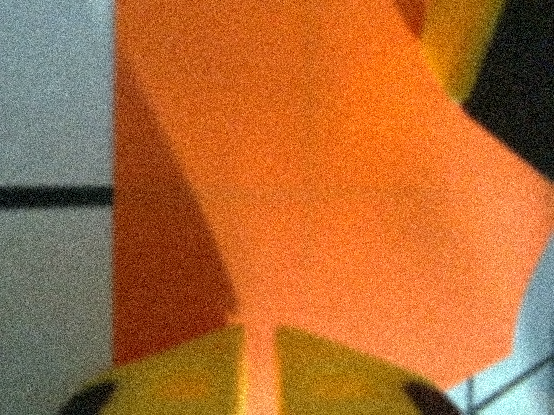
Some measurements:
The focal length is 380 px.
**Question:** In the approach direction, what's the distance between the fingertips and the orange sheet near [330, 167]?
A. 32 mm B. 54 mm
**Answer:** A.

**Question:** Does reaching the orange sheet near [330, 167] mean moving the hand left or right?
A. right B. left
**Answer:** A.

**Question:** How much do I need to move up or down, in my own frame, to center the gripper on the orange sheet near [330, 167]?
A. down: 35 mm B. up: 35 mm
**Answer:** B.

